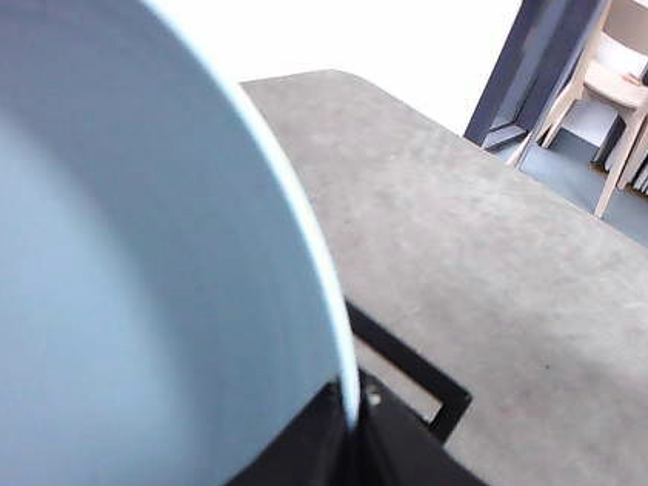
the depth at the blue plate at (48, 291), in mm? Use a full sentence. The distance between the lens and the blue plate at (48, 291) is 168 mm.
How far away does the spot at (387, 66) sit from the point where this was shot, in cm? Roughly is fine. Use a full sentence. From the viewpoint of this photo, the spot at (387, 66) is 128 cm away.
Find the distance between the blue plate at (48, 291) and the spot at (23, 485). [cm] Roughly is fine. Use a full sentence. The blue plate at (48, 291) and the spot at (23, 485) sit about 5 cm from each other.
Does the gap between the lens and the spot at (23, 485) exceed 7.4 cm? yes
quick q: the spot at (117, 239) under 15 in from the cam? yes
